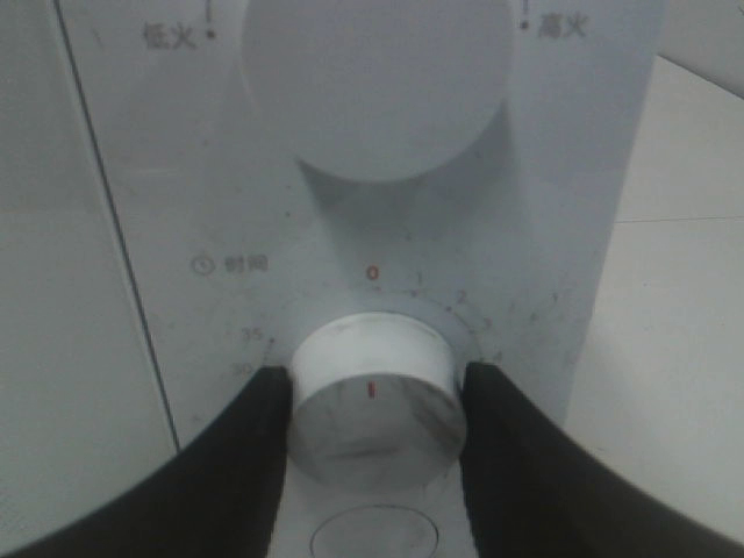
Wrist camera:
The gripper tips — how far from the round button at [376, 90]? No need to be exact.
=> About 0.07 metres.
